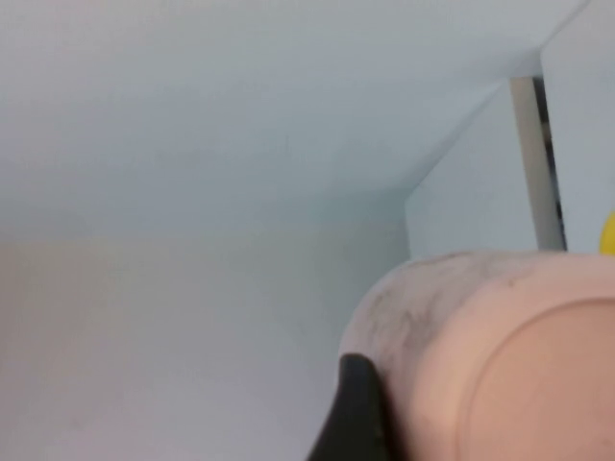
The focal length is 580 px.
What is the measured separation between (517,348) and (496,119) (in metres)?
0.826

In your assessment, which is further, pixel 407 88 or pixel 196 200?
pixel 196 200

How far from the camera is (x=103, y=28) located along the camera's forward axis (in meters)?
0.605

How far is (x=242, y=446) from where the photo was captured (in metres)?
1.454

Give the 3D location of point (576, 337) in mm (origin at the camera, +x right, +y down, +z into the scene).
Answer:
(47, 16, 102)

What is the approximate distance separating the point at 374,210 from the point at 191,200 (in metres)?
0.485

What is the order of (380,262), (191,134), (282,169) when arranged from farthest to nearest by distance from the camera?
1. (380,262)
2. (282,169)
3. (191,134)

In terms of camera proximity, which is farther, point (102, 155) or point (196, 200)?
point (196, 200)

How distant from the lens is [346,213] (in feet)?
4.872

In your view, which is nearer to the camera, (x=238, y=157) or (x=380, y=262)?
(x=238, y=157)

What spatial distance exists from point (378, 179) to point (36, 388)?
947 millimetres

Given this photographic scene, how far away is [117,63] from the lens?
0.675 m

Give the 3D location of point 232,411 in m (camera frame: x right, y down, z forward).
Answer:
(-0.185, 0.424, 1.470)

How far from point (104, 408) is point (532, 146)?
3.741 feet

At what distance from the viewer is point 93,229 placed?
1.416m

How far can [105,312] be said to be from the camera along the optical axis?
1459mm

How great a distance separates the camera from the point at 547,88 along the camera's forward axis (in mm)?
703

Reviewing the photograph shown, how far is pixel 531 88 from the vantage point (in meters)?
0.818

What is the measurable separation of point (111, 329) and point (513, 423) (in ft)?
4.793

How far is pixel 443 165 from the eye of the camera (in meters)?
1.105

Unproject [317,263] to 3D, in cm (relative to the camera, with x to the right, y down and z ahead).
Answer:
(3.3, 5.7, 159.8)

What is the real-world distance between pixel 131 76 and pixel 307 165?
440 millimetres

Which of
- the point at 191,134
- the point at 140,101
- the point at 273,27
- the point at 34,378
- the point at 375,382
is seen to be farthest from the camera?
the point at 34,378
